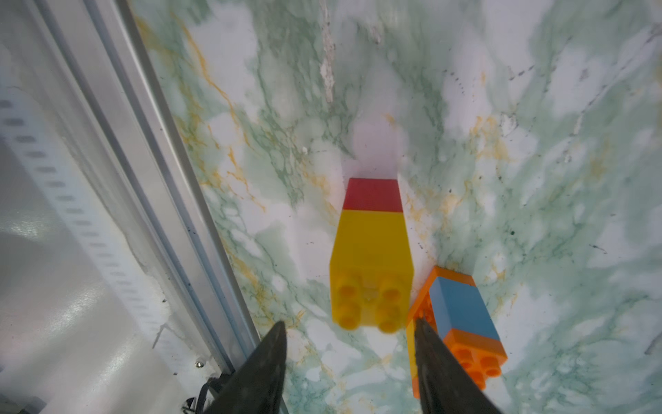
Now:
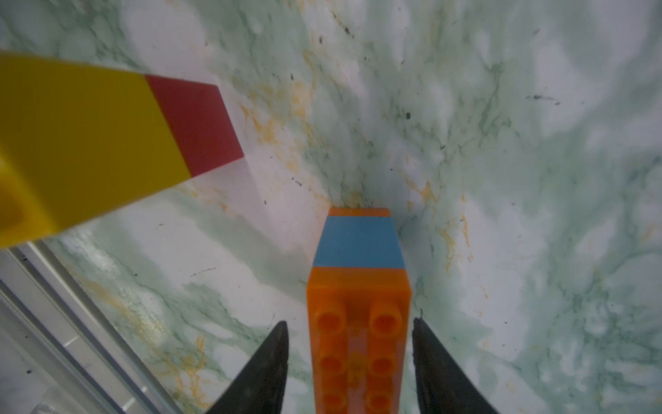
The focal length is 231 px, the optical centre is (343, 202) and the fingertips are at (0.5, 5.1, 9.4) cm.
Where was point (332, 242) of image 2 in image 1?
[451, 308]
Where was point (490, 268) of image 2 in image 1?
[517, 323]
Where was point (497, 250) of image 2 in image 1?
[527, 315]
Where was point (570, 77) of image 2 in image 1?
[620, 242]
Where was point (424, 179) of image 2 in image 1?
[503, 267]
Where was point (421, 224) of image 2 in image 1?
[487, 290]
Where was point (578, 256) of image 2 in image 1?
[573, 331]
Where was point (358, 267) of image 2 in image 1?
[473, 336]
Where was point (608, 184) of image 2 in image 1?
[611, 300]
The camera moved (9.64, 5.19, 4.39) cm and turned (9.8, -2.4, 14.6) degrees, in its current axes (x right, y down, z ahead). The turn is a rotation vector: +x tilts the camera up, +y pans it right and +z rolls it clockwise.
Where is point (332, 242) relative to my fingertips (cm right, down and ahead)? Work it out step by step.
In image 1: (451, 308)
Lens distortion: small
Without the rotation = (451, 308) rotated by (-9.8, 2.4, -14.6) degrees = (505, 326)
Disparity in x = 505 - 332 = 173 px
Pixels from centre = 505 - 343 = 162 px
Depth = (focal length * move right - pixels from centre * move ahead) / disparity = (231 * 9.64 - 162 * 4.39) / 173 = (2226.84 - 711.18) / 173 = 1515.66 / 173 = 8.8 cm
Right of the camera = (x - centre x) * depth / focal length = (332 - 343) * 8.8 / 231 = -0.4 cm
Down from the camera = (y - centre y) * depth / focal length = (242 - 202) * 8.8 / 231 = 1.5 cm
Offset = (right, down, depth) - fingertips = (-0.4, 1.5, 8.8) - (0.5, 5.1, 9.4) = (-0.9, -3.6, -0.6) cm
Between the fingers? no
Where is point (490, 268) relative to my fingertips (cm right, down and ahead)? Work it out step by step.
In image 1: (517, 323)
Lens distortion: small
Without the rotation = (517, 323) rotated by (-9.8, 2.4, -14.6) degrees = (585, 326)
Disparity in x = 585 - 490 = 95 px
Pixels from centre = 585 - 343 = 242 px
Depth = (focal length * move right - pixels from centre * move ahead) / disparity = (231 * 9.64 - 242 * 4.39) / 95 = (2226.84 - 1062.38) / 95 = 1164.46 / 95 = 12.3 cm
Right of the camera ≈ 7.8 cm
Down from the camera ≈ 3.3 cm
Offset = (right, down, depth) - fingertips = (7.8, 3.3, 12.3) - (0.5, 5.1, 9.4) = (7.3, -1.8, 2.9) cm
Between the fingers? no
